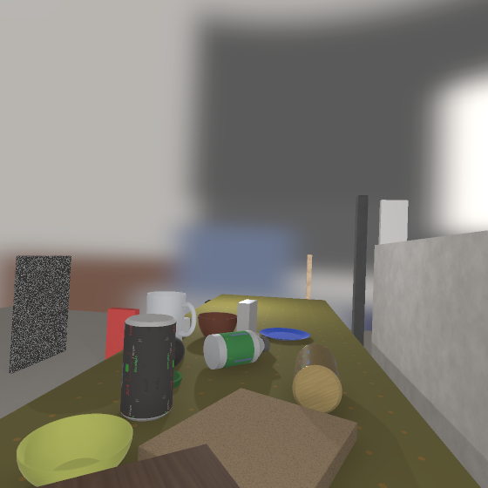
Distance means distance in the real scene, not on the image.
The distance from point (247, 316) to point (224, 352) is 213 mm.
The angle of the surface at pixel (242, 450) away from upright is 90 degrees.
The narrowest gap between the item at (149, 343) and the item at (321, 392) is 162 mm.
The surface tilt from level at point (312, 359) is 13 degrees.
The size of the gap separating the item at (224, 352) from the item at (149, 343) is 135 mm.
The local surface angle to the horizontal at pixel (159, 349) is 90 degrees.
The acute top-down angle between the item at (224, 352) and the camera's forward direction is 56 degrees.
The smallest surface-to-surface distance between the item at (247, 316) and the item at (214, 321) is 8 mm.
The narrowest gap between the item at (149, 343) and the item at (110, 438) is 56 mm.
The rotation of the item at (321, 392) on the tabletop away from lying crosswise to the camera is 79 degrees.
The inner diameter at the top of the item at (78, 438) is 94 mm.
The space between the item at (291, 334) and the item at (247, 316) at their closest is 10 mm.
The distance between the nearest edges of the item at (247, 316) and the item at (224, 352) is 105 mm.
